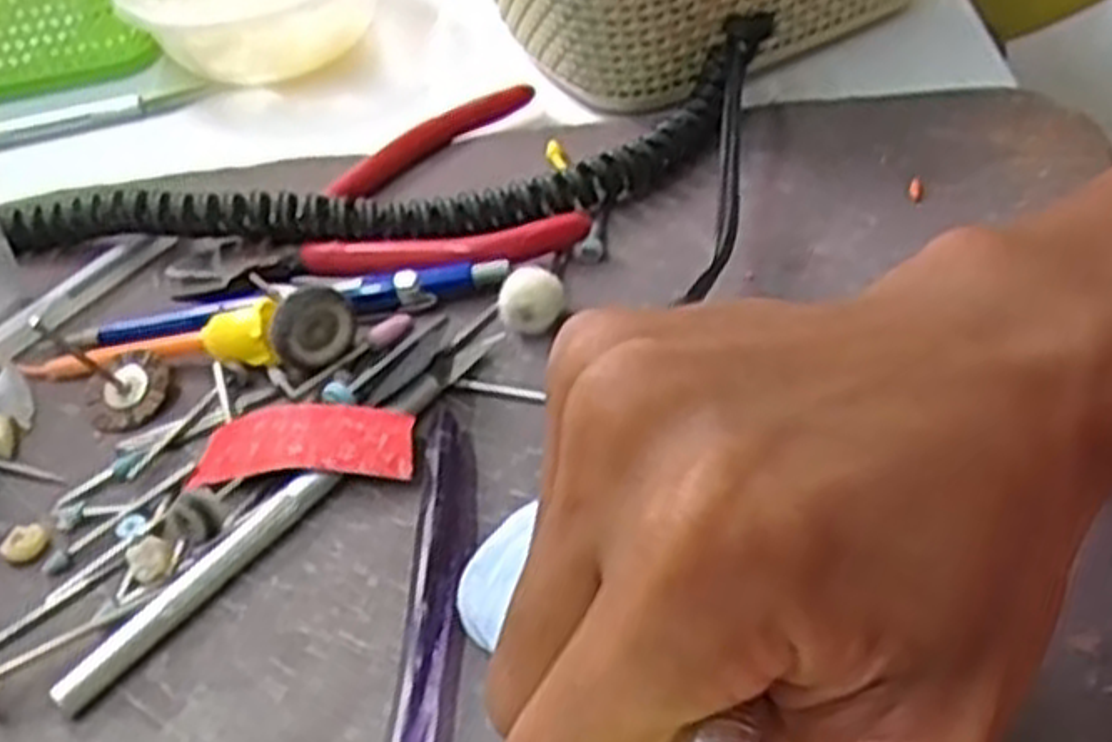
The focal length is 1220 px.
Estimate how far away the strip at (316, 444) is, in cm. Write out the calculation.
Edges: (207, 445), (414, 441)
Actual size ≈ 5.3 cm
Size in pixels = √((414 − 207)² + (445 − 441)²) = 207 px
Distance = focal length × actual size / size in pixels = 1220 × 5.3 / 207 = 31.2 cm
